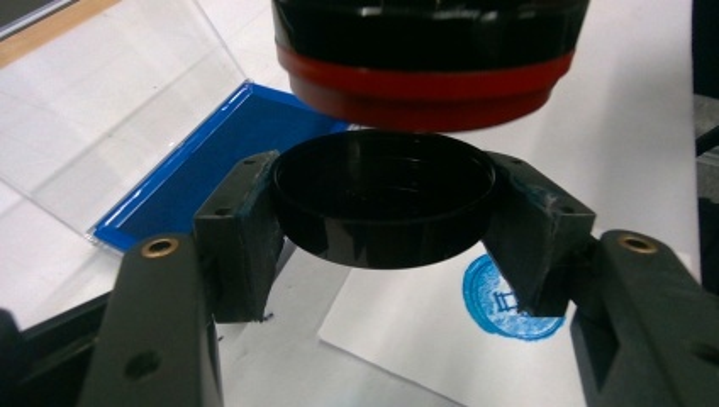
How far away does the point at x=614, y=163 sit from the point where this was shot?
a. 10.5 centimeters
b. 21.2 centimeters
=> b
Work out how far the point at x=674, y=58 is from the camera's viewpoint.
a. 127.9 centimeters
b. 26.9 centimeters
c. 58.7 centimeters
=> b
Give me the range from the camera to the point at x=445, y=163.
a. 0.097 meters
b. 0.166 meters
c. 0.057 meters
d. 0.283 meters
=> a
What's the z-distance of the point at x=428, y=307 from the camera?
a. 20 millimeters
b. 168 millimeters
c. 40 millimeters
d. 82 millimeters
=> b
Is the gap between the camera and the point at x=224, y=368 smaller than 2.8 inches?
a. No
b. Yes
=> a
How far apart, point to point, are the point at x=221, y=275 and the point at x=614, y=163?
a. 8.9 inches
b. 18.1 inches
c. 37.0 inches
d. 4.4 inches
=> a
